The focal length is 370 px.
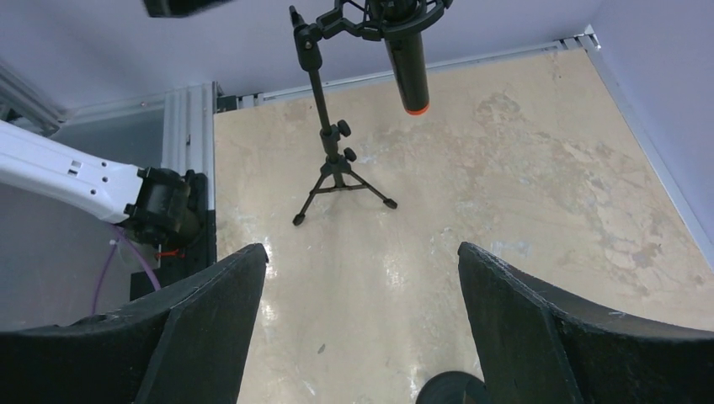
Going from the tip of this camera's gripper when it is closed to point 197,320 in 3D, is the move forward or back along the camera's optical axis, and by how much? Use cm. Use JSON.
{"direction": "back", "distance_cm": 6.1}

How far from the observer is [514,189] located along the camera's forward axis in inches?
22.75

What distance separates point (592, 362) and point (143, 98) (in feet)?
2.645

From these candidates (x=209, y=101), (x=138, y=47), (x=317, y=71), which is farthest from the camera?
(x=209, y=101)

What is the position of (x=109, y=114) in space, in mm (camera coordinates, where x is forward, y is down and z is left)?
(682, -174, 479)

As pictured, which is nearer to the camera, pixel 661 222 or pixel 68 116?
pixel 661 222

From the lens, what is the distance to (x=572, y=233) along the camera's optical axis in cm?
54.5

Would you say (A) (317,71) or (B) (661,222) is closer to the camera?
(A) (317,71)

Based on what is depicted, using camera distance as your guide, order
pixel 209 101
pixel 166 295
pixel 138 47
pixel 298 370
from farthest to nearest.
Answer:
pixel 209 101, pixel 138 47, pixel 298 370, pixel 166 295

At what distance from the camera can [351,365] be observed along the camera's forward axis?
490 millimetres

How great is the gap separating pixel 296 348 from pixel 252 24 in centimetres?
50.8

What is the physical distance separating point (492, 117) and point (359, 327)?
16.38 inches

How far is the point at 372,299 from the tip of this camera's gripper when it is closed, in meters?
0.390

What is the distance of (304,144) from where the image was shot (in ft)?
2.074

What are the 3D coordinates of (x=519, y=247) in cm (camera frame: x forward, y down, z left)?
(54.1, 6.1, -23.0)

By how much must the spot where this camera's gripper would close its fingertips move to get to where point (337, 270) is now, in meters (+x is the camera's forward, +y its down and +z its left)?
(0.394, 0.068, 0.037)

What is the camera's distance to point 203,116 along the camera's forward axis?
0.664 metres

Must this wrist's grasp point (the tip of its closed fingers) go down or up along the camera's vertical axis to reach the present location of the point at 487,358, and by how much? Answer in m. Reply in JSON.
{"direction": "down", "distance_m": 0.022}

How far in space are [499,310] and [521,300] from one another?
0.015 meters

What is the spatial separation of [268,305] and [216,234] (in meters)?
0.144

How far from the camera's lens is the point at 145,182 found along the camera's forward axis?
44.4 centimetres

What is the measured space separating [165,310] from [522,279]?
0.299 feet

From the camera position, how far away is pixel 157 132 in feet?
2.169

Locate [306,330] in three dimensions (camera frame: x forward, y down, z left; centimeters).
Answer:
(51.1, 17.3, 8.0)

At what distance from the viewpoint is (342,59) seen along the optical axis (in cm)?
68.1

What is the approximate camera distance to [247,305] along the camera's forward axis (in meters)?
0.126
